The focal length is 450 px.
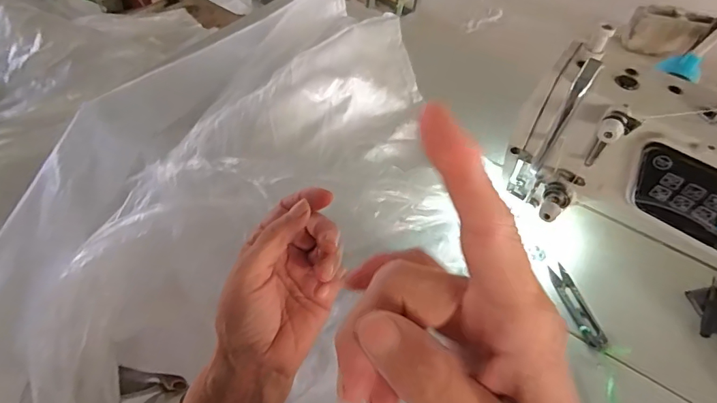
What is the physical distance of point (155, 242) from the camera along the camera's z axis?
0.490 m

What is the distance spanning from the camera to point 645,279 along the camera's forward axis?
49.9cm

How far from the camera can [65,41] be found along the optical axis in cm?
104.8

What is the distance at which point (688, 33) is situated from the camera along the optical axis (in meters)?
1.816

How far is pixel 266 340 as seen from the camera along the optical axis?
28.0 centimetres

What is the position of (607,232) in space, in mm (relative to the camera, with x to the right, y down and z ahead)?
(296, 37, 536)

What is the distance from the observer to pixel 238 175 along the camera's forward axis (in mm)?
498

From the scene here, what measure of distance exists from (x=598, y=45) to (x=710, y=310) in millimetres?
308

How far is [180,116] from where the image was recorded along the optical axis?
1.897ft

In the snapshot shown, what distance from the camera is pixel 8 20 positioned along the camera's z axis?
1038mm

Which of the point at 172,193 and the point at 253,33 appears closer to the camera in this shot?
the point at 172,193

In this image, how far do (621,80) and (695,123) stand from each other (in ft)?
0.199

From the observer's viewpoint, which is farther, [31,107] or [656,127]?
[31,107]

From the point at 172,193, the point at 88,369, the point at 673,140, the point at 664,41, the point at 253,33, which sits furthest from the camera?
the point at 664,41

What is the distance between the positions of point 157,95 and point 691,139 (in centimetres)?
57.6

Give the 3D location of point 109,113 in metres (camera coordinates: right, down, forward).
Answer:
(-0.327, -0.116, 0.591)

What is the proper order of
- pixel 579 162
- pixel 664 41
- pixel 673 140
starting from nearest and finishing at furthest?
pixel 673 140 → pixel 579 162 → pixel 664 41

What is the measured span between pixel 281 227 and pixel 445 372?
0.164 meters

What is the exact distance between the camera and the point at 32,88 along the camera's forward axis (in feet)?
3.375

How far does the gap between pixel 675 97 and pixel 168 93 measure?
554 mm

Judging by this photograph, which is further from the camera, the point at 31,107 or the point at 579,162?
the point at 31,107

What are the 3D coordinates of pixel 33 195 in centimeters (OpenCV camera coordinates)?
(-43.2, -0.9, 59.7)

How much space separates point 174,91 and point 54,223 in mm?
232
